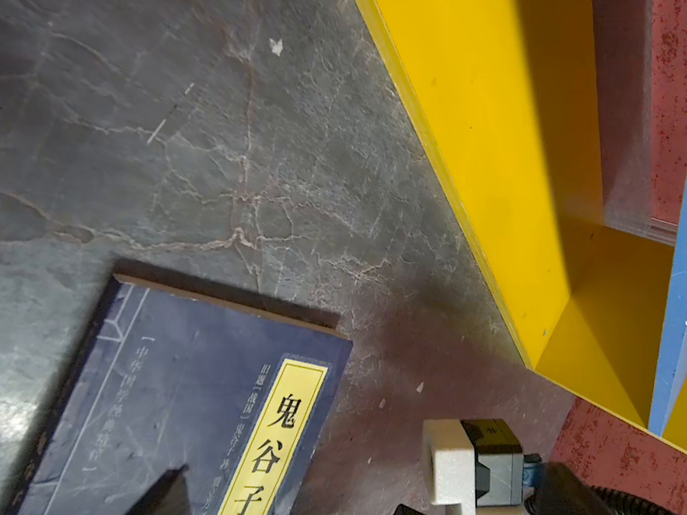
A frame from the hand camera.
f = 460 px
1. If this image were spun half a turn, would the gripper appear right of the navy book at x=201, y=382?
no
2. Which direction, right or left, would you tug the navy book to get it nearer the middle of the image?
right
